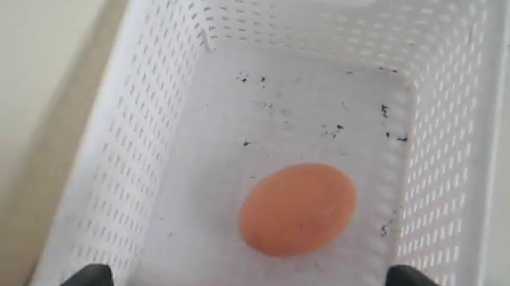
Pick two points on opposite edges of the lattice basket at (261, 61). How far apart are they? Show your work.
Physical size ≈ 14.7 cm
Edge pixels: (69, 182), (490, 186)
Apparent size = sqrt((490 - 69)^2 + (186 - 182)^2) = 421 px
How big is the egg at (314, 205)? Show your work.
Physical size ≈ 6.0 cm
Edge pixels: (239, 224), (356, 195)
Apparent size = sqrt((356 - 239)^2 + (224 - 195)^2) = 121 px
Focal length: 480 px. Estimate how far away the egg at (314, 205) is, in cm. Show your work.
Distance = focal length * physical size / apparent size = 480 * 6.0 / 121 = 23.8 cm
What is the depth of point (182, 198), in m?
0.258
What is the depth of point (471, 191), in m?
0.173
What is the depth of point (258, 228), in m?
0.235
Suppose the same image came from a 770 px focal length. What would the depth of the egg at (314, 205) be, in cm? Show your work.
Distance = focal length * physical size / apparent size = 770 * 6.0 / 121 = 38.2 cm
